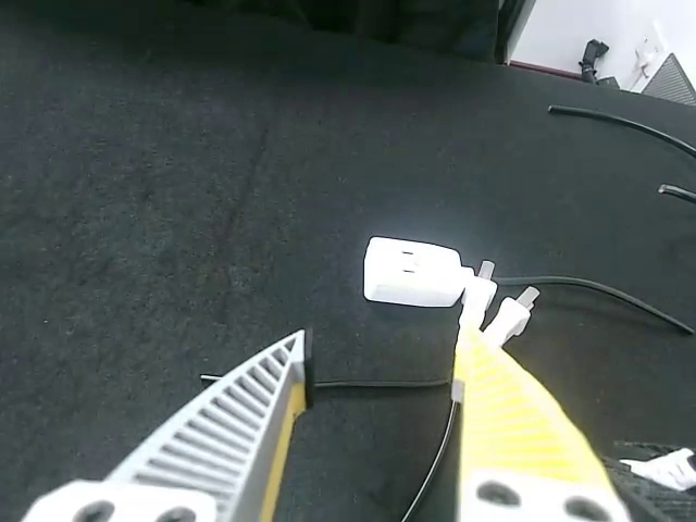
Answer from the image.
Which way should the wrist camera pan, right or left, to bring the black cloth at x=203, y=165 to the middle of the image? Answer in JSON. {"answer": "left"}
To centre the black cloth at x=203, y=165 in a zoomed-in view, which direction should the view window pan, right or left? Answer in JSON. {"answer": "left"}
